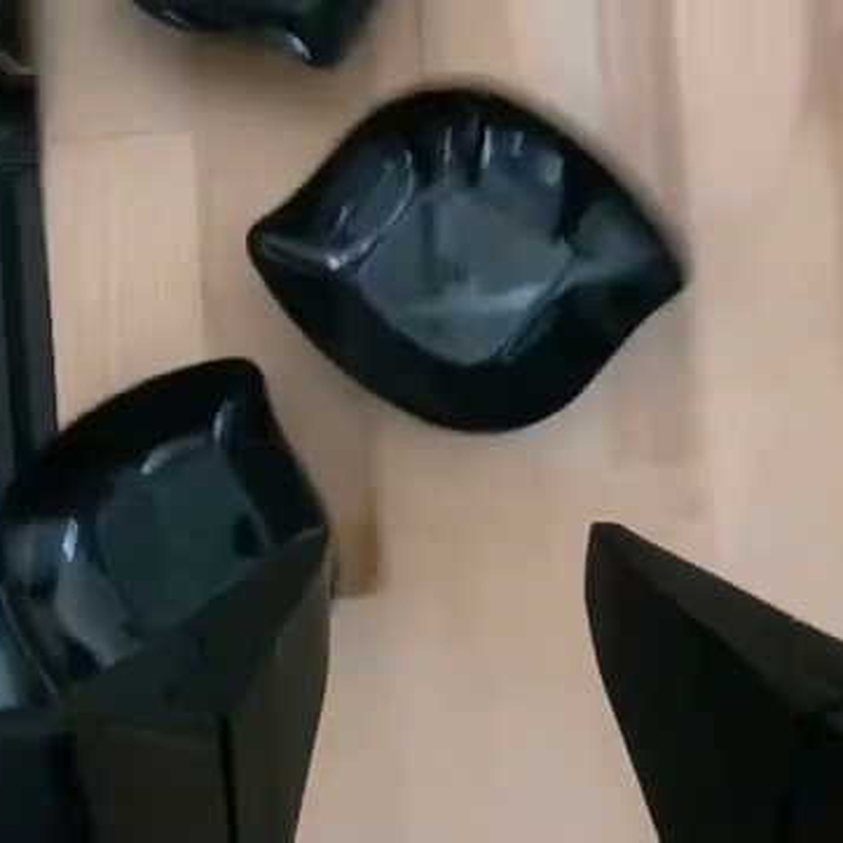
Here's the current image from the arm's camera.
claw alignment to the leaf-shaped plate at x=462, y=258: 1 cm to the right and 3 cm up
the rounded plate at x=155, y=528 sideways distance from gripper: 7 cm to the left
depth of the rounded plate at x=155, y=528: 20 cm
the leaf-shaped plate at x=462, y=258 depth (from camera): 19 cm
